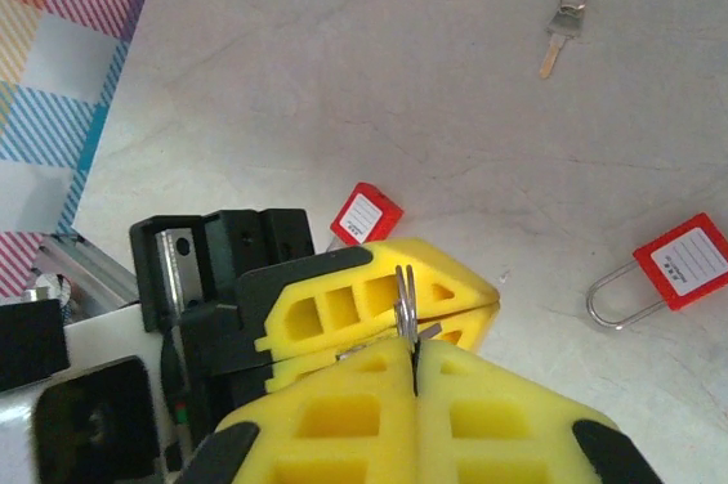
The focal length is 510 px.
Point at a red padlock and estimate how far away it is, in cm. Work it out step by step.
Pixel: (689, 259)
Edges: (645, 246), (678, 309)
Size in the image = √((678 − 645)² + (309 − 246)²) = 71 px
True size ≈ 3.7 cm
Distance = focal length × true size / size in the image = 510 × 3.7 / 71 = 26.6 cm
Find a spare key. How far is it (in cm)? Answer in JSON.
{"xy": [559, 40], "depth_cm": 34.7}
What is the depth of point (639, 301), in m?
0.304
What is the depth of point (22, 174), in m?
0.588
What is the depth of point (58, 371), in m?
0.101
